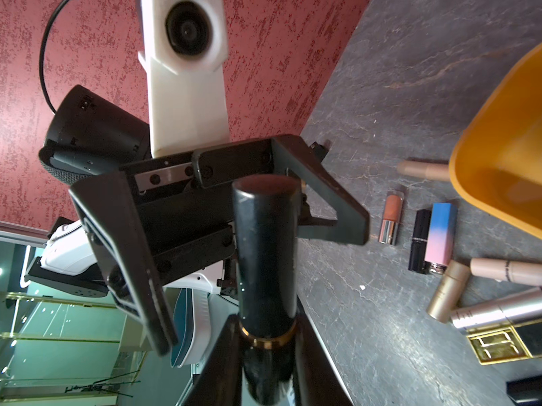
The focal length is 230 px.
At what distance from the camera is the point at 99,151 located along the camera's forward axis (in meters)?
0.167

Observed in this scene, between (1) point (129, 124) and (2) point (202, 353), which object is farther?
(2) point (202, 353)

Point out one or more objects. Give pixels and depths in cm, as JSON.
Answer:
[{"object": "black lipstick", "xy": [266, 253], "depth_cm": 6.6}]

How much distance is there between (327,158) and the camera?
0.523m

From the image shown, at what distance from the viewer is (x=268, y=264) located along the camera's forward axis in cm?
6.7

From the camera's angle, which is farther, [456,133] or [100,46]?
[100,46]

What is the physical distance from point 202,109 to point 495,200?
30.8cm

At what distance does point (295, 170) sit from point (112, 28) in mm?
596

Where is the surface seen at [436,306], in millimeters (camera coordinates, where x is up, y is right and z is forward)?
(-108, 186, 263)

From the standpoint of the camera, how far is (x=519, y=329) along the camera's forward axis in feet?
0.680

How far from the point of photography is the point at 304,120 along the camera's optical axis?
0.709m

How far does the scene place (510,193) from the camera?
0.247 m

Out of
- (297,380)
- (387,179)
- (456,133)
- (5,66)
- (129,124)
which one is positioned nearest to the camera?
(297,380)

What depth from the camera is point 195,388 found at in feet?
0.200

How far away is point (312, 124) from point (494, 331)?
0.515 m

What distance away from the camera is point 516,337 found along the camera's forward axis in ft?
0.679

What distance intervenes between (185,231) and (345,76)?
0.557 meters

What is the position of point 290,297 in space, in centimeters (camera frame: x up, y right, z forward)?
(-2.8, 0.6, 7.4)
